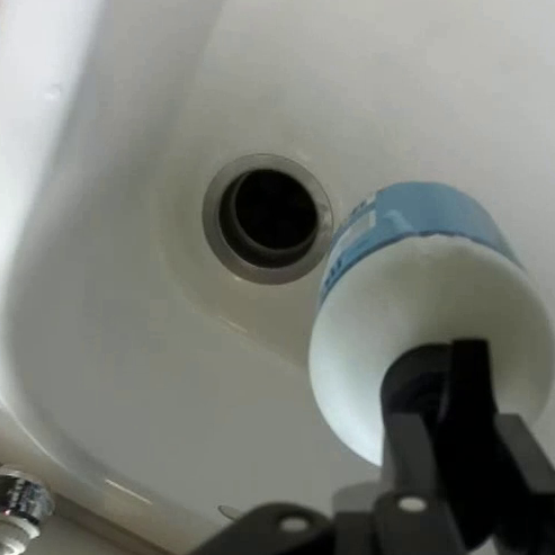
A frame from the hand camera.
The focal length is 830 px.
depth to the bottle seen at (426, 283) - 7.3 inches
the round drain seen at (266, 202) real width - 4.4 inches
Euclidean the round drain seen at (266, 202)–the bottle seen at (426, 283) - 21.6 inches
